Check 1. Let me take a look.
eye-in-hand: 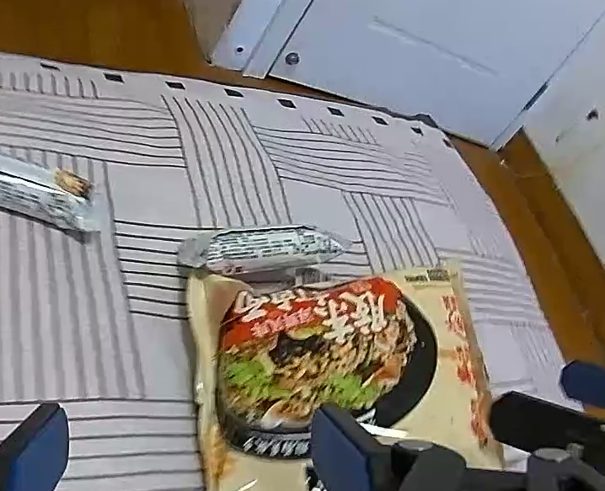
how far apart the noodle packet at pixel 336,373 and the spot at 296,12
116.6 cm.
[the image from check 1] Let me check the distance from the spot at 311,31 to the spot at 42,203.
115.4 cm.
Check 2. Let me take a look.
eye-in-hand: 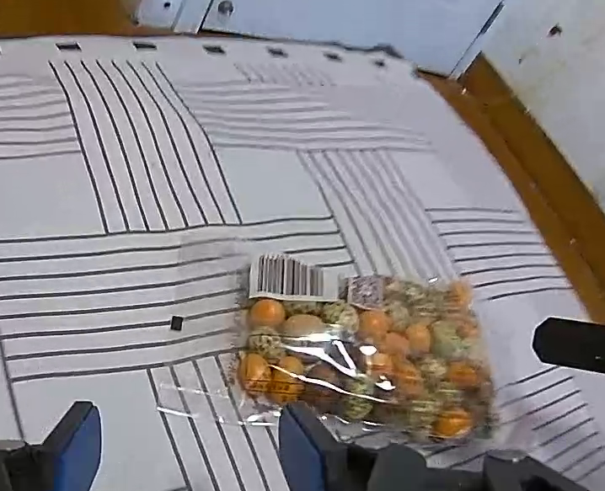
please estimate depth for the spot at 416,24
154.1 cm.
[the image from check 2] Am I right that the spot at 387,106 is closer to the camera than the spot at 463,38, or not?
Yes.
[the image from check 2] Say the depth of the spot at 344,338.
27.8 cm.
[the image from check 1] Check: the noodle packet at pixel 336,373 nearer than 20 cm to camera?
No.
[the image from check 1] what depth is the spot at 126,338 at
33.1 cm.
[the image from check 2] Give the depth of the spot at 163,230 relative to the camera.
30.3 cm.
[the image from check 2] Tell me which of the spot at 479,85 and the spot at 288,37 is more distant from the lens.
The spot at 479,85.
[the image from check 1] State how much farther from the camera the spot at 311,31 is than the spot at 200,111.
87.8 cm.
